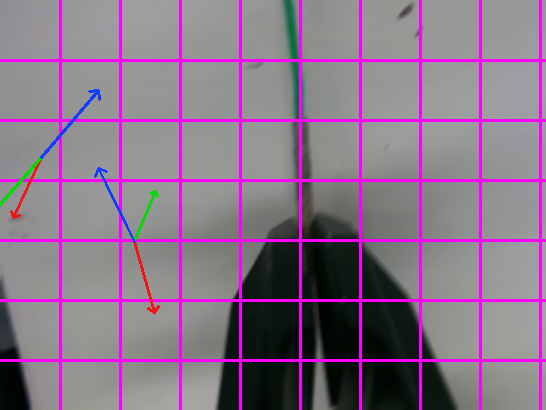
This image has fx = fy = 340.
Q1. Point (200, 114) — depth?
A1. 11.9 cm

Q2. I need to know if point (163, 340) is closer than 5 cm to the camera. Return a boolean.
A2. False

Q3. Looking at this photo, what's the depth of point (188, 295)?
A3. 11.1 cm

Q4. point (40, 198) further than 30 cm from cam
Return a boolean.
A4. False

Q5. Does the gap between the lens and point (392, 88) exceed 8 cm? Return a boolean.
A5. True

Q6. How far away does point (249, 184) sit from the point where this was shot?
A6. 11.5 cm

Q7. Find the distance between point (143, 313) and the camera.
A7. 11.1 cm

